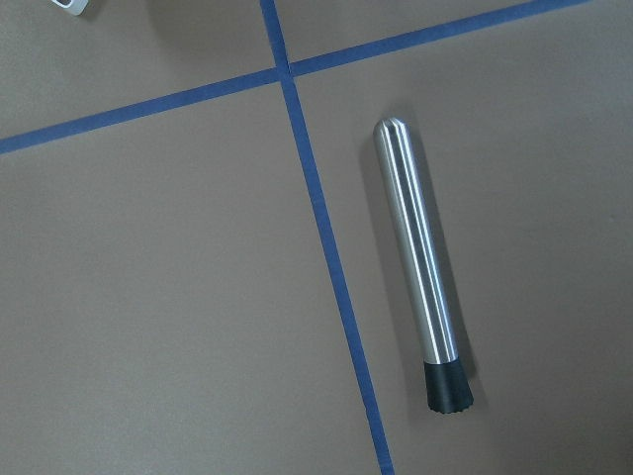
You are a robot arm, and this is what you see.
(1) Using depth, how far is pixel (252, 79) from pixel (522, 137)?
Solution: 196mm
(2) Report the depth value at pixel (484, 134).
Solution: 329mm
(3) is pixel (75, 38) further away than 210mm from cam
Solution: Yes
(4) Tell me the distance from the viewpoint to pixel (252, 79).
Solution: 323mm
(5) Looking at this photo, what's the depth of pixel (522, 137)?
Solution: 330mm
